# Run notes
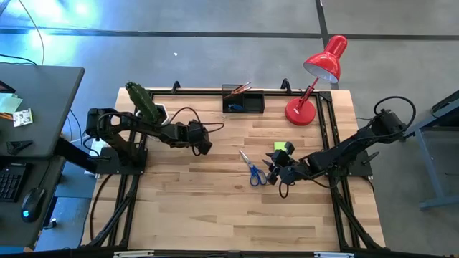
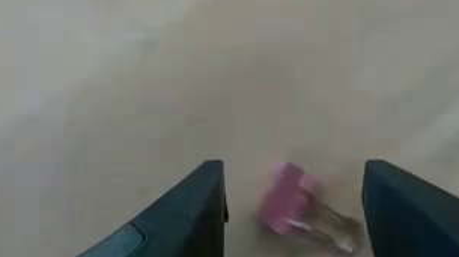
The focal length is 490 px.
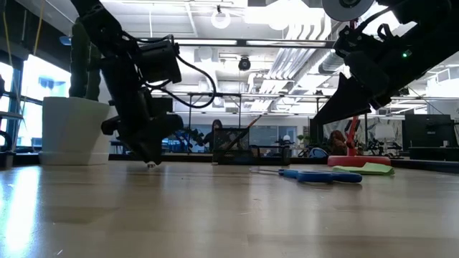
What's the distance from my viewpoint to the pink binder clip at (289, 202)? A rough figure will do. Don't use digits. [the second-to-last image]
Twelve centimetres.
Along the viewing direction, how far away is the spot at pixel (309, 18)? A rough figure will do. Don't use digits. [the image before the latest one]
Twelve centimetres.
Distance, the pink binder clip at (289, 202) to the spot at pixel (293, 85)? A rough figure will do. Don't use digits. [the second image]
Three centimetres.
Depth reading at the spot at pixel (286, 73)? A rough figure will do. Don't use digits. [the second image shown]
Twelve centimetres.
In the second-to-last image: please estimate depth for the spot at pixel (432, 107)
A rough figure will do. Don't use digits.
Eleven centimetres.
